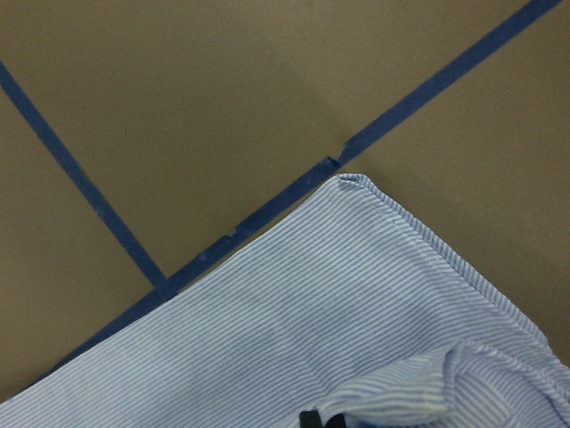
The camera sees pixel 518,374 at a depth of 19.9 centimetres.
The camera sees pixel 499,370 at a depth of 19.7 centimetres.
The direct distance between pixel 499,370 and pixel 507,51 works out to 16.0 centimetres.
